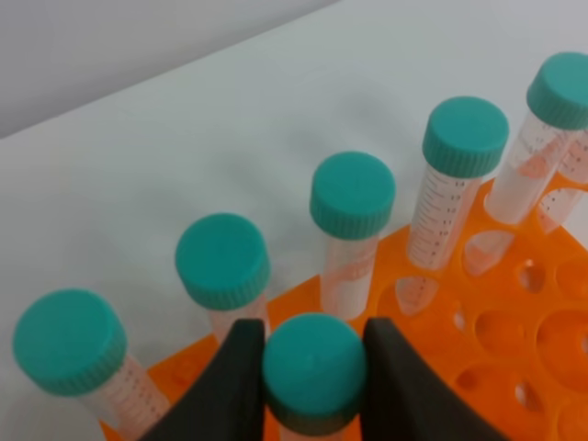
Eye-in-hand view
Q: How far away does the surface at <261, 73> sit from the point where this was shot (cm)? Number only.
A: 31.0
Q: Estimate the camera's range to the test tube rack near <432, 343>. Give it in cm. Number only.
A: 20.7
Q: Estimate, in the real 3D scene, the distance from the test tube rack near <432, 343> to the surface at <261, 73>. Give it in cm. Number only.
A: 17.8
Q: If I drew a straight line from the surface at <96, 67> to the surface at <41, 378>, how long would it be (cm)? Number only.
A: 23.5
Q: Depth of the surface at <245, 110> from the viewer (cm)? Number only.
A: 29.6
Q: Which of the surface at <96, 67> and the surface at <41, 378> is the camera farther from?
A: surface at <96, 67>
Q: Tell me the distance from the viewpoint to the surface at <291, 310>. Give it in cm. Number only.
A: 17.9
Q: how far apart the surface at <55, 163> and the surface at <161, 289>
Give it in cm. Number only.
A: 9.1
